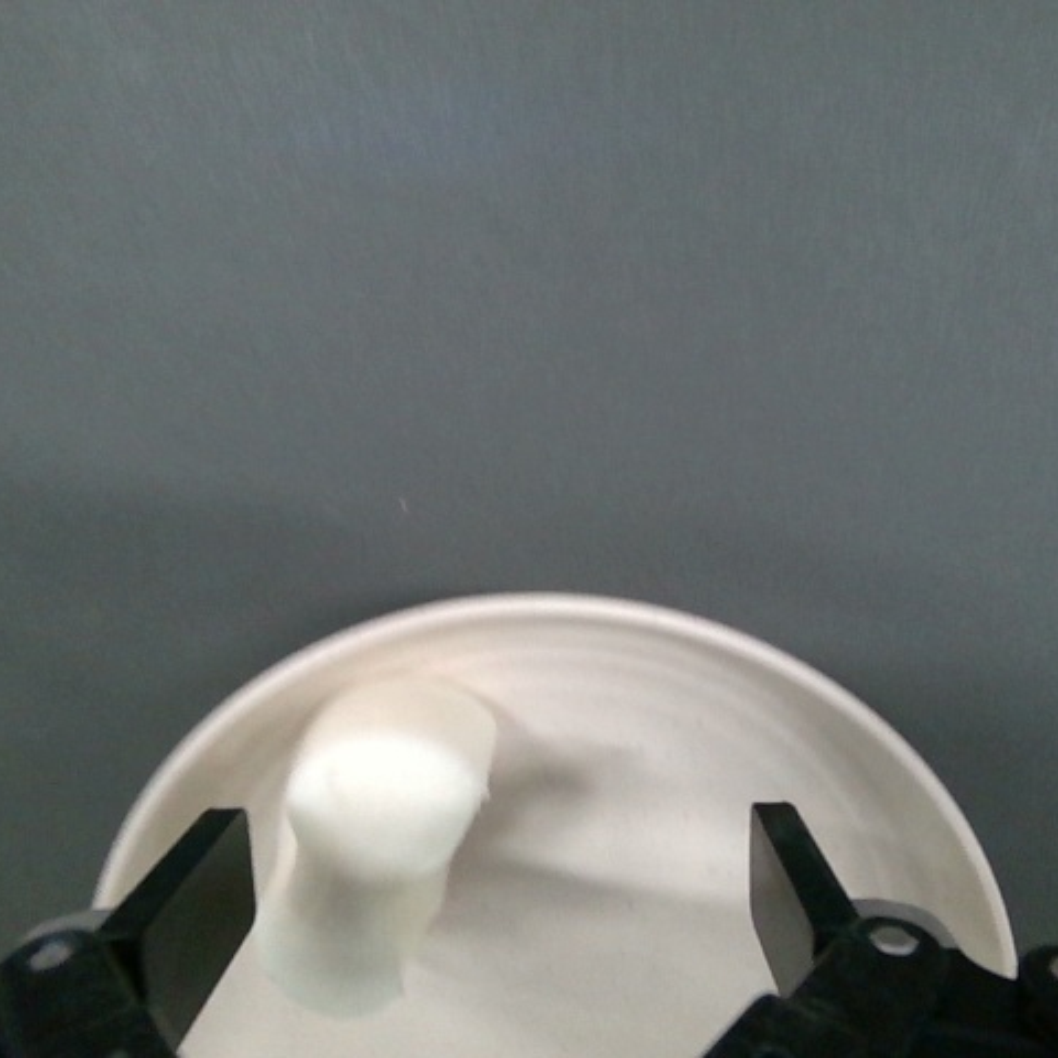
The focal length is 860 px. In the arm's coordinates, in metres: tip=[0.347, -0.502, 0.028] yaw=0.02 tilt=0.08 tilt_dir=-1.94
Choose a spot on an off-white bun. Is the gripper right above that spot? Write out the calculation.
Off-white bun: at (375, 851)
Going straight down, the gripper lands at: (516, 789)
Offset right in the picture ~ -0.025 m
Offset up in the picture ~ 0.003 m
Picture right, in the arm's axes = (cos(yaw), sin(yaw)) = (cos(0.02), sin(0.02)) = (1.000, 0.020)
Picture up, in the arm's axes = (-sin(yaw), cos(yaw)) = (-0.020, 1.000)
Move = offset right * picture right + offset up * picture up = -0.025 * (1.000, 0.020) + 0.003 * (-0.020, 1.000) = (-0.025, 0.003) m
Goal = tip + move = (0.347, -0.502) + (-0.025, 0.003) = (0.322, -0.499) m
Distance to move = sqrt((-0.025)**2 + 0.003**2) = 0.025 m
Lined up (within 0.02 m)? 0.025 >= 0.02, so no
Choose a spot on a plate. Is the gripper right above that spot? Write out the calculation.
Plate: at (728, 752)
Going straight down, the gripper lands at: (516, 789)
Offset right in the picture ~ 0.047 m
Offset up in the picture ~ 0.010 m
Picture right, in the arm's axes = (cos(yaw), sin(yaw)) = (cos(0.02), sin(0.02)) = (1.000, 0.020)
Picture up, in the arm's axes = (-sin(yaw), cos(yaw)) = (-0.020, 1.000)
Move = offset right * picture right + offset up * picture up = 0.047 * (1.000, 0.020) + 0.010 * (-0.020, 1.000) = (0.047, 0.011) m
Goal = tip + move = (0.347, -0.502) + (0.047, 0.011) = (0.394, -0.491) m
Distance to move = sqrt(0.047**2 + 0.011**2) = 0.048 m
Lined up (within 0.02 m)? 0.048 >= 0.02, so no
